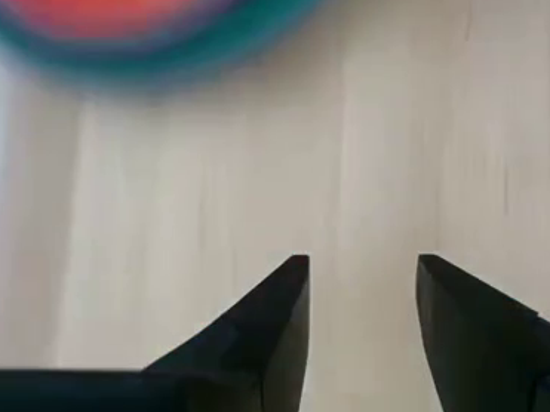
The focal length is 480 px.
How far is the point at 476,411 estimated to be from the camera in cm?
7.3

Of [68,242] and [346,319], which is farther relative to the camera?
[68,242]

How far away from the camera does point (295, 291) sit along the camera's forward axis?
0.084m

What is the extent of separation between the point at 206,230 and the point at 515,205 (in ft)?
0.464

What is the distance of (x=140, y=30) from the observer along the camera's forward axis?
0.218m

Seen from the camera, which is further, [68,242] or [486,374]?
[68,242]

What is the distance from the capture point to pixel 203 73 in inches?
9.61

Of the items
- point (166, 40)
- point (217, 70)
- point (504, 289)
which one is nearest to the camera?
point (504, 289)

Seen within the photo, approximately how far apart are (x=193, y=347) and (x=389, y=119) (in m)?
0.175

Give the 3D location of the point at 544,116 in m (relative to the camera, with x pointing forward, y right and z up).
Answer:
(0.199, 0.119, 0.039)

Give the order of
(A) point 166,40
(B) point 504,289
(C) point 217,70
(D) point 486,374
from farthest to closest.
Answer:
(C) point 217,70, (A) point 166,40, (B) point 504,289, (D) point 486,374

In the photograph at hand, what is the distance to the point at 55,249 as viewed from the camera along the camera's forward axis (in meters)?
0.256

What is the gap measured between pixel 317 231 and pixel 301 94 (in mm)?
67

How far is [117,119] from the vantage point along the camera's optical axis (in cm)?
25.4

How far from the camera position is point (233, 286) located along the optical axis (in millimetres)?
229

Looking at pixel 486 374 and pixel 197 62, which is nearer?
pixel 486 374

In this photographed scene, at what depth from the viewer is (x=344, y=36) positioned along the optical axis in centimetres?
22.7

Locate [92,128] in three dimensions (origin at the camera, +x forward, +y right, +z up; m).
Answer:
(0.258, -0.094, 0.041)

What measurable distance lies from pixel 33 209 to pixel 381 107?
0.187 metres

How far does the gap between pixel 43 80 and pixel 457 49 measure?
21.7 centimetres

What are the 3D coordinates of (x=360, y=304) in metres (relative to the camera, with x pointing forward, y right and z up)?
(0.213, 0.039, -0.044)

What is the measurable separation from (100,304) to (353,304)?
0.411 feet

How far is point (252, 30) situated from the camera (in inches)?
8.17
